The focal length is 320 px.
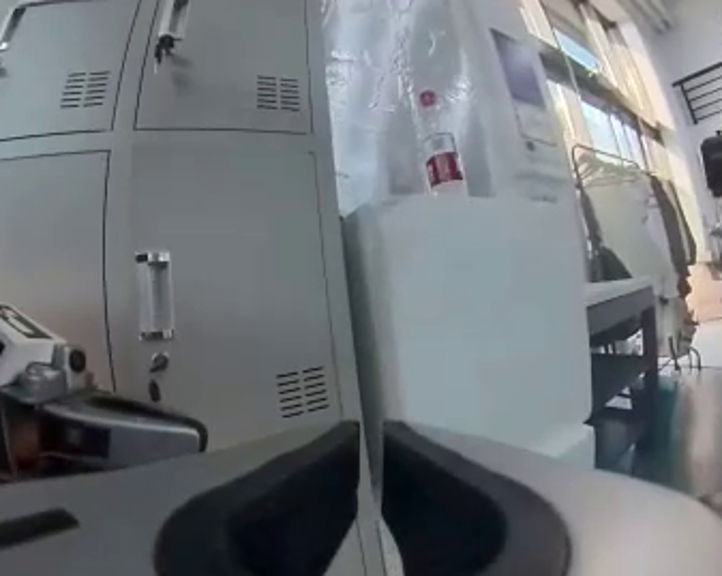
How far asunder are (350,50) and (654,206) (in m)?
1.951

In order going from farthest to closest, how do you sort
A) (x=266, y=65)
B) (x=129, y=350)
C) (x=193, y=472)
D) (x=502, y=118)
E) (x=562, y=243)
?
(x=502, y=118), (x=562, y=243), (x=266, y=65), (x=129, y=350), (x=193, y=472)

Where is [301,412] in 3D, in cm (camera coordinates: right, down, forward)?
(-8.2, 17.0, 42.5)

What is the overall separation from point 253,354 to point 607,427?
1439mm

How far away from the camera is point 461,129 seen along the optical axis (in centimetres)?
68.2

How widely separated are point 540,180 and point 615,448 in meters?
1.188

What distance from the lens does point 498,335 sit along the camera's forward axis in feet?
1.678

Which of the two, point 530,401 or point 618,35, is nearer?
point 530,401

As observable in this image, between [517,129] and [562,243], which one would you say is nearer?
[562,243]

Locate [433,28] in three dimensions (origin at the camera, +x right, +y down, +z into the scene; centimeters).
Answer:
(18.5, -67.4, 68.4)

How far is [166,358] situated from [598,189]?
2.027 metres

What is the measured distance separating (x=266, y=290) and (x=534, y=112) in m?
1.658

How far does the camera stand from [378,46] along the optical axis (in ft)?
1.933

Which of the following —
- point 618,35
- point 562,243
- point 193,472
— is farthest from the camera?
point 618,35

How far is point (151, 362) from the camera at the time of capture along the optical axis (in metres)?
0.349

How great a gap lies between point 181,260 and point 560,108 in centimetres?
265.6

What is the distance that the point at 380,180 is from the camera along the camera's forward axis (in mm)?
528

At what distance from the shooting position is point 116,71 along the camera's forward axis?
13.80 inches

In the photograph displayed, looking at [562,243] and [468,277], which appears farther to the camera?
[562,243]

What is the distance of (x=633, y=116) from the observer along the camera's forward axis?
2.721 metres

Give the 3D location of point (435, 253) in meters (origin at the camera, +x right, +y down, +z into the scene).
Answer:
(0.111, -0.051, 0.468)

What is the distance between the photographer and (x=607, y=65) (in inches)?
108.67

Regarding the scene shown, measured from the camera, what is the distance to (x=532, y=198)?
1.303m
